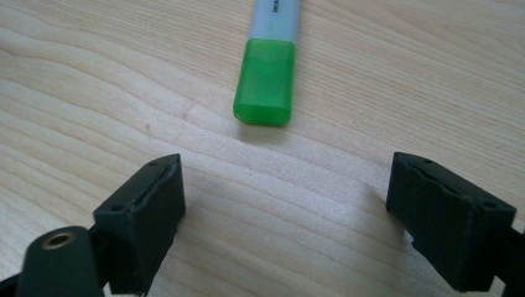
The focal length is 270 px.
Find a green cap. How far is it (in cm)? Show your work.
Position in the image: (266, 81)
Opposite edges: (240, 80), (293, 83)
Apparent size = sqrt((293 - 240)**2 + (83 - 80)**2) = 53 px
Physical size ~ 2.3 cm
Distance = focal length * physical size / apparent size = 270 * 2.3 / 53 = 11.7 cm
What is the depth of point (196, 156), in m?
0.12
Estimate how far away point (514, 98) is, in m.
0.13
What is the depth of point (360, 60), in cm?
14.2
